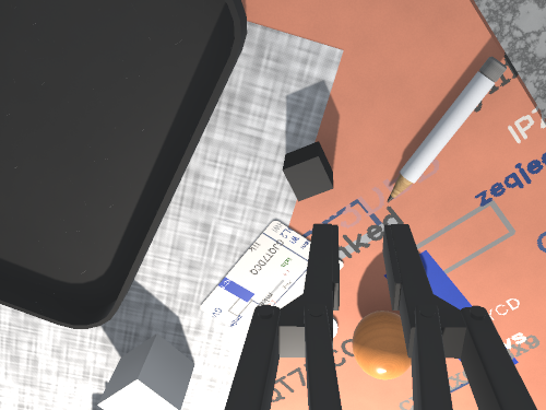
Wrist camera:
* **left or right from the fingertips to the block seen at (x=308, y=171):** left
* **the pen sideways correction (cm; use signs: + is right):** 5.0
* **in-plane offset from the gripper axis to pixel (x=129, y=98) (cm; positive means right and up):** [-11.7, 3.1]
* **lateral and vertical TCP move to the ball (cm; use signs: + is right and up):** [1.8, -10.8]
